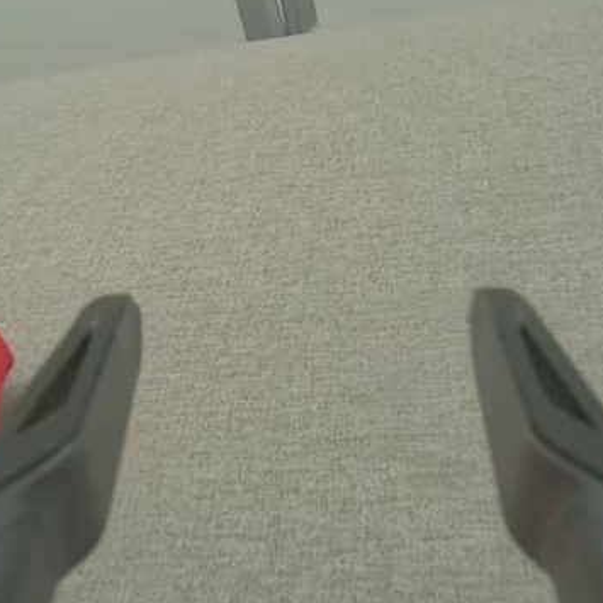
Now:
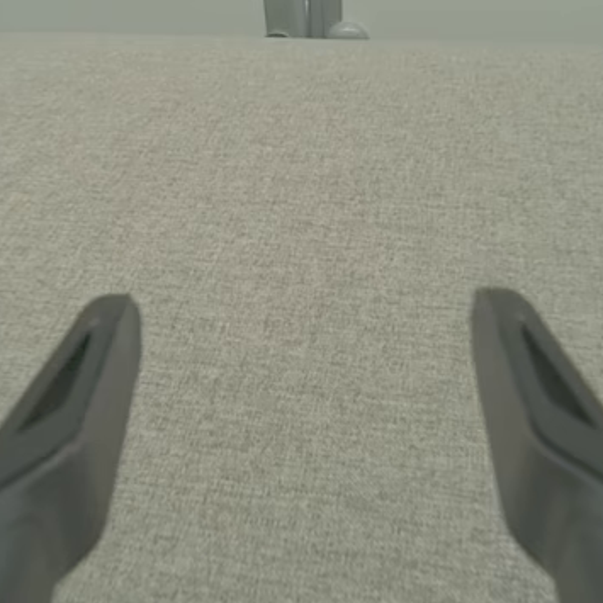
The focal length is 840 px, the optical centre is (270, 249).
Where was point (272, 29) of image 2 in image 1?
[251, 40]
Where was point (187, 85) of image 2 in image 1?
[173, 93]
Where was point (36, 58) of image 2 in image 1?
[35, 96]
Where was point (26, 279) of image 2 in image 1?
[52, 274]
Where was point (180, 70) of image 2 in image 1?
[166, 82]
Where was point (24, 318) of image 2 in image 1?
[55, 305]
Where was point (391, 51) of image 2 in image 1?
[355, 32]
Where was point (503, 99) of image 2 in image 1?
[460, 53]
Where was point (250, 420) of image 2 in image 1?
[261, 350]
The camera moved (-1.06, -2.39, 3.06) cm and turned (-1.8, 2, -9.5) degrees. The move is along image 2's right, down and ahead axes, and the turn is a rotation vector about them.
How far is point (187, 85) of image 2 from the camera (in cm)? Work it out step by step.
Same point in image 1: (173, 93)
Lens distortion: small
With the camera's turn undone = (173, 93) rotated by (1.8, -2, 9.5) degrees = (172, 48)
Disparity in y = 48 − 85 = -37 px
Pixels from centre = 48 − 249 = -201 px
Depth = (focal length × move down − pixels from centre × move ahead) ÷ disparity = (840 × (-2.39) − (-201) × 3.06) ÷ (-37) = (-2007.6 − (-615.06)) ÷ (-37) = -1392.54 ÷ (-37) = 37.6 cm
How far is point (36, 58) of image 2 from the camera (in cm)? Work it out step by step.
Same point in image 1: (35, 96)
Lens distortion: small
With the camera's turn undone = (35, 96) rotated by (1.8, -2, 9.5) degrees = (33, 27)
Disparity in y = 27 − 58 = -31 px
Pixels from centre = 27 − 249 = -222 px
Depth = (focal length × move down − pixels from centre × move ahead) ÷ disparity = (840 × (-2.39) − (-222) × 3.06) ÷ (-31) = (-2007.6 − (-679.32)) ÷ (-31) = -1328.28 ÷ (-31) = 42.8 cm
